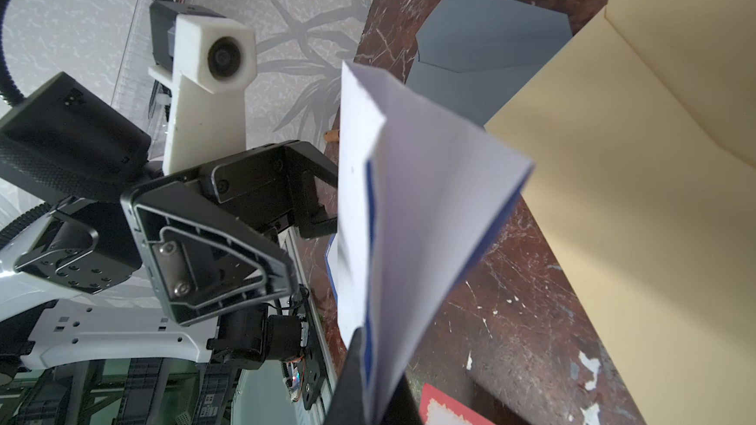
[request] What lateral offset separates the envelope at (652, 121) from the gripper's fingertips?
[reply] 15.6 cm to the right.
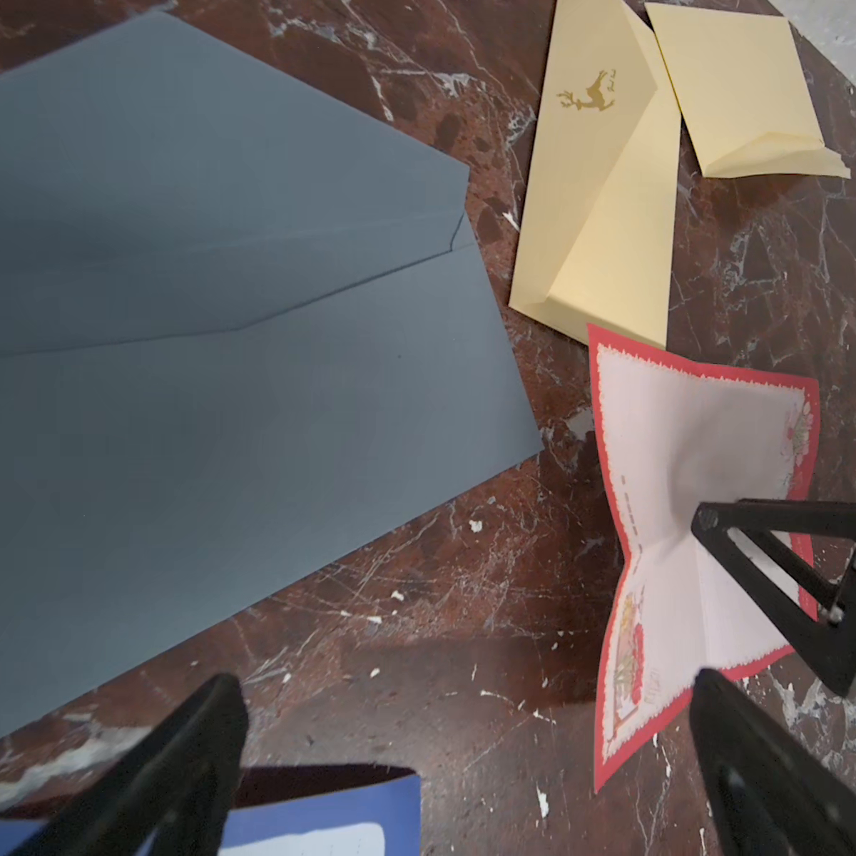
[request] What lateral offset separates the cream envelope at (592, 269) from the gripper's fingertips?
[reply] 6.6 cm to the right.
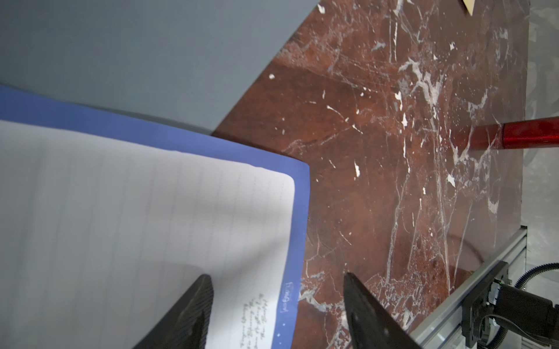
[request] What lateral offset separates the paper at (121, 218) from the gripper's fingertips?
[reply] 6.5 cm to the left.
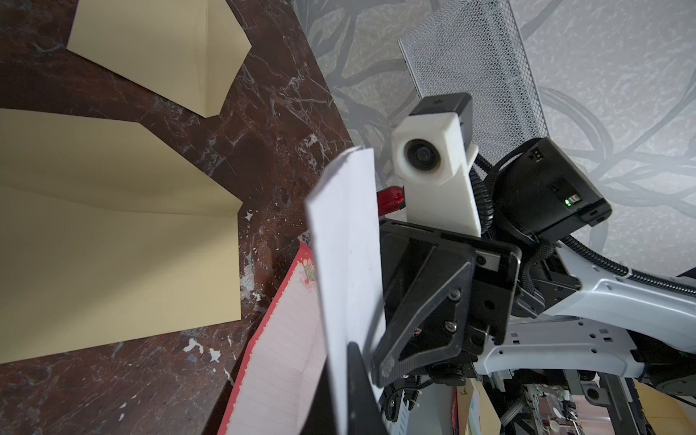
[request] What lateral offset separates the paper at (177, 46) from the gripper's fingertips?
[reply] 19.8 cm to the left.
